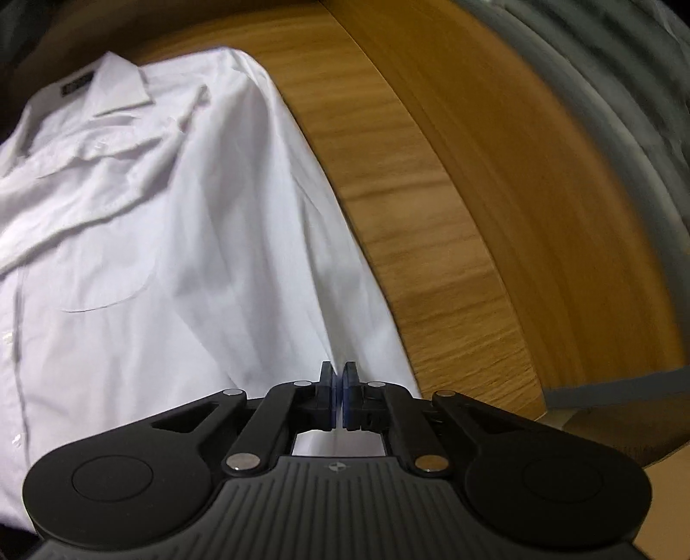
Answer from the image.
- Let me know the depth of the point at [122, 198].
[A] 13.6 centimetres
[B] 19.4 centimetres
- [B]
- i need the depth for the point at [489, 415]
[A] 14.2 centimetres
[B] 26.9 centimetres
[C] 7.5 centimetres
[D] 3.9 centimetres
- [C]
- Tell me the distance from the viewpoint to the point at [372, 218].
[A] 23.2 centimetres
[B] 39.3 centimetres
- [A]
- Out of the point at [266, 50] and the point at [440, 194], which is closer in?
[A] the point at [266, 50]
[B] the point at [440, 194]
- [B]
- What distance separates the point at [123, 253] from the camera?
[A] 18.4 centimetres
[B] 33.4 centimetres
- [A]
